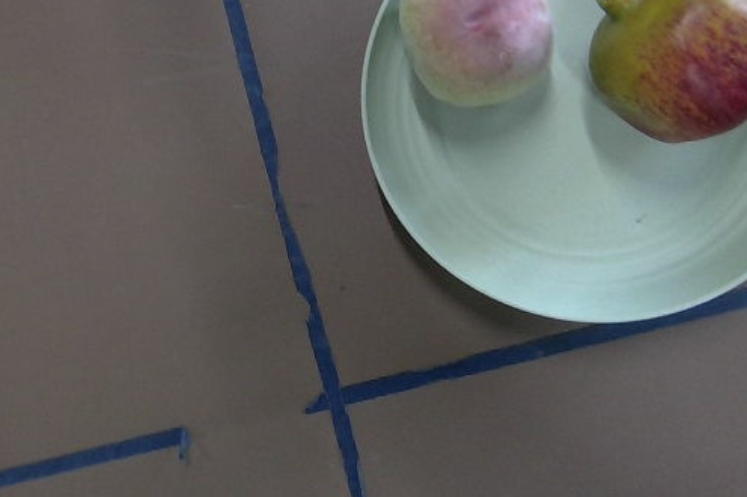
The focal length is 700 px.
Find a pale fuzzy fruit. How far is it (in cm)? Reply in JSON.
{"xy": [475, 15], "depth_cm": 31.1}
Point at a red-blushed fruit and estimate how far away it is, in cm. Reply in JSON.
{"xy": [686, 45], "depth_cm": 28.7}
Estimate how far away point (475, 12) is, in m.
0.311
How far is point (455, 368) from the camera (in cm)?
37.7
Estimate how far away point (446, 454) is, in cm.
37.5
